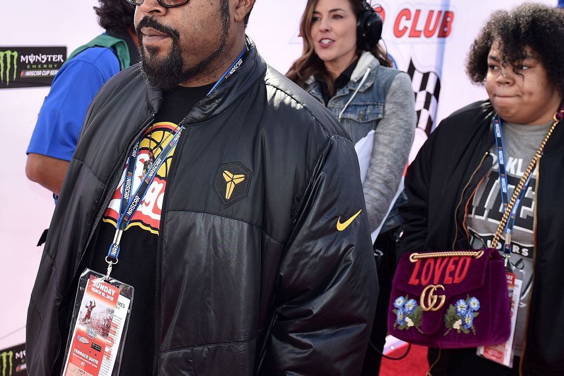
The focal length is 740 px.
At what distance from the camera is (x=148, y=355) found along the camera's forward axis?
1536 mm

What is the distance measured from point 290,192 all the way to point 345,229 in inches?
5.3

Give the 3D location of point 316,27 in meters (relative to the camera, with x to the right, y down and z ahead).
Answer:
(0.13, -0.60, 2.79)

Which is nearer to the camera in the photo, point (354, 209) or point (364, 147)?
point (354, 209)

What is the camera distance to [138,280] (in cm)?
151

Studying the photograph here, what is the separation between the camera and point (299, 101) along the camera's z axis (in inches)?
62.4

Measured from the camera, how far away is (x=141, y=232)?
154 centimetres

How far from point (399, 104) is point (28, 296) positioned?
1540 mm

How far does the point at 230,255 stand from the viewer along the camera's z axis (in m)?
1.44

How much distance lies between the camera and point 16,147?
255 cm

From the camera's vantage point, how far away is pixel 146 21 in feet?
5.04

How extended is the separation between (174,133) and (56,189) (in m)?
0.75

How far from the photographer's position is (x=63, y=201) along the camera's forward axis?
1683 mm

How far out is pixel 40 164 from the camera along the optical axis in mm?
2129

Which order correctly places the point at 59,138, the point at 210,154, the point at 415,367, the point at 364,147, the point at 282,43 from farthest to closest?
the point at 415,367
the point at 282,43
the point at 364,147
the point at 59,138
the point at 210,154

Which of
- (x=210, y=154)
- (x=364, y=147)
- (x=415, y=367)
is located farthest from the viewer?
(x=415, y=367)

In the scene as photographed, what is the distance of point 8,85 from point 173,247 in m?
1.36

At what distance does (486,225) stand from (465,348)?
367 millimetres

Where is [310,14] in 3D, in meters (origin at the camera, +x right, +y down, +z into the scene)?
(0.10, -0.66, 2.82)

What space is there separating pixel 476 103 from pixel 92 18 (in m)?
1.42

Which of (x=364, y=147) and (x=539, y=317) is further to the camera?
(x=364, y=147)

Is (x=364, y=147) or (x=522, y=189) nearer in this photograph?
(x=522, y=189)

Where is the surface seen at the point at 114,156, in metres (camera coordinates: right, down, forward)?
(-0.37, -0.07, 1.59)
